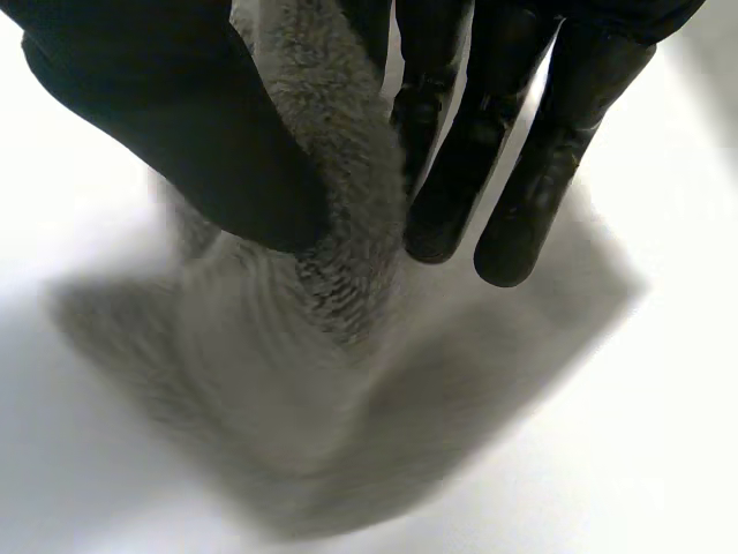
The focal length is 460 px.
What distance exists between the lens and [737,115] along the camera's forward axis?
1.579 ft

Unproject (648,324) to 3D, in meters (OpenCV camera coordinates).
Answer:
(0.219, 0.040, 0.347)

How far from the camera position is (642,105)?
1.384ft

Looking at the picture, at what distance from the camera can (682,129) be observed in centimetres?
43.9

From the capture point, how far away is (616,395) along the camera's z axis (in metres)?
0.32

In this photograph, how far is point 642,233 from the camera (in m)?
0.38

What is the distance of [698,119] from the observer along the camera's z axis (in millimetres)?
454

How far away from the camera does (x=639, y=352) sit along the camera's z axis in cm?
33.5

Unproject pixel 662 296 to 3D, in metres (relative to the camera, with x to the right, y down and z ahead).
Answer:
(0.241, 0.018, 0.365)

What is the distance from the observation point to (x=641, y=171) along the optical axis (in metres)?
0.40

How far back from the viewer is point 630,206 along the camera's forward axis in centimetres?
38.3
